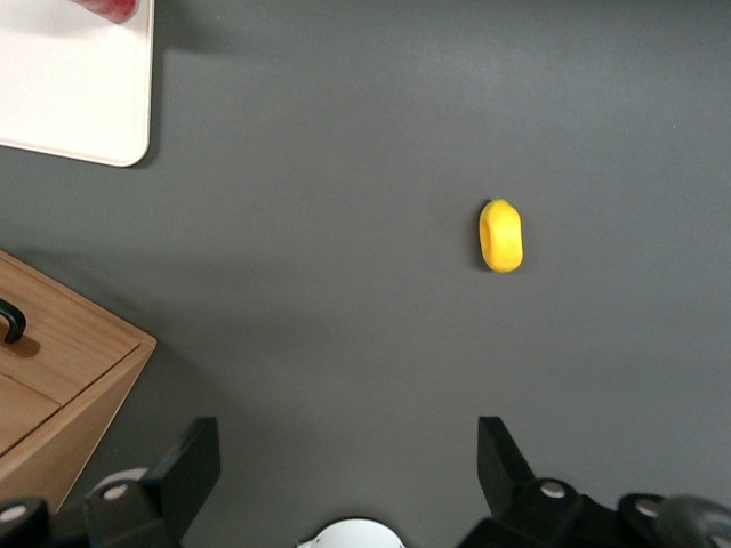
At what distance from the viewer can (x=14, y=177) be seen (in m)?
0.509

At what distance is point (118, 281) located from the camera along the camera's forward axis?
0.546m

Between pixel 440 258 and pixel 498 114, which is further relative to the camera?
pixel 440 258

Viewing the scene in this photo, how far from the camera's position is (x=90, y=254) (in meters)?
0.535

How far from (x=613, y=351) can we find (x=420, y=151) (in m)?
0.367

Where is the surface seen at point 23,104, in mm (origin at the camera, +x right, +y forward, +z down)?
(-386, 485, -189)

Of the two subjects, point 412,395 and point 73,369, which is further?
point 412,395

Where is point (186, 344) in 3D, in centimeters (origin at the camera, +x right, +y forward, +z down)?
(-23.9, 57.0, 9.1)

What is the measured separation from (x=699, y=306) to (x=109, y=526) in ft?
2.215

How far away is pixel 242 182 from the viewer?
20.17 inches

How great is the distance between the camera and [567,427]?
0.612 m

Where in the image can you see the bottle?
[109, 9]

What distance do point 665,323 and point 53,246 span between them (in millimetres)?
780

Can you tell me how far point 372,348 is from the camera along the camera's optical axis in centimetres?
57.4

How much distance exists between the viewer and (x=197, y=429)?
13.0 cm

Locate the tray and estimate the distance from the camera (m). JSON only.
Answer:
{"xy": [69, 93], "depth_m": 0.482}

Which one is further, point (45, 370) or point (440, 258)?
point (440, 258)

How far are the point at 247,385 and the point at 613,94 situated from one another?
0.570m

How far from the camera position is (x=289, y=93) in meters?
0.486
